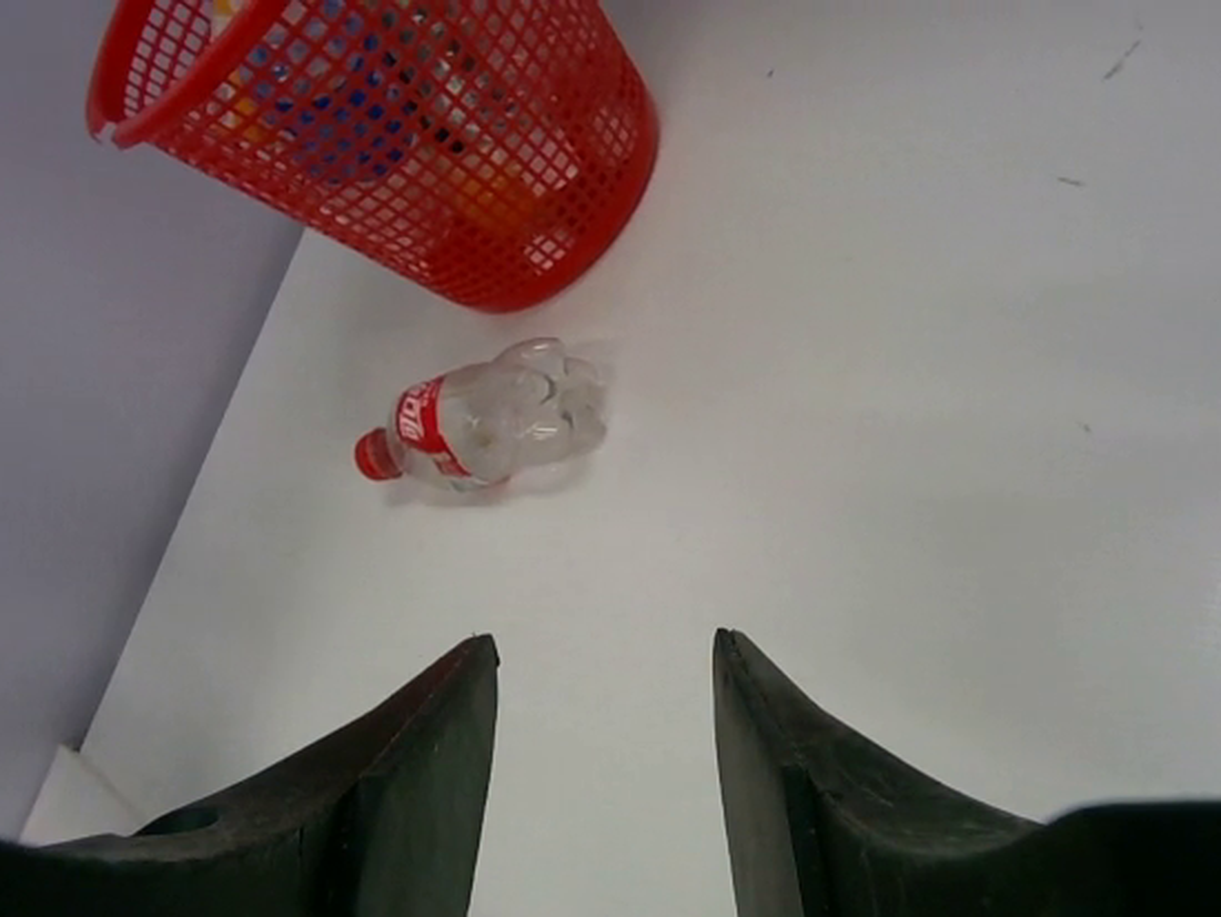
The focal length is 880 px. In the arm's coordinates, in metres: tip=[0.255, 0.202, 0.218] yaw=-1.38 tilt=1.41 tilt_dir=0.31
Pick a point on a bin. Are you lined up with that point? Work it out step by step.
Bin: pixel (520, 167)
Going straight down, the gripper lands at: (974, 821)
Offset right in the image ≈ -0.134 m
Offset up in the image ≈ 0.320 m
Image right, in the arm's axes = (cos(yaw), sin(yaw)) = (cos(-1.38), sin(-1.38)) = (0.190, -0.982)
Image up, in the arm's axes = (-sin(yaw), cos(yaw)) = (0.982, 0.190)
Move = offset right * image right + offset up * image up = -0.134 * (0.190, -0.982) + 0.320 * (0.982, 0.190) = (0.289, 0.192) m
Goal = tip + move = (0.255, 0.202) + (0.289, 0.192) = (0.544, 0.394) m
Distance to move = sqrt(0.289^2 + 0.192^2) = 0.347 m
Lined up (within 0.02 m)? 0.347 >= 0.02, so no
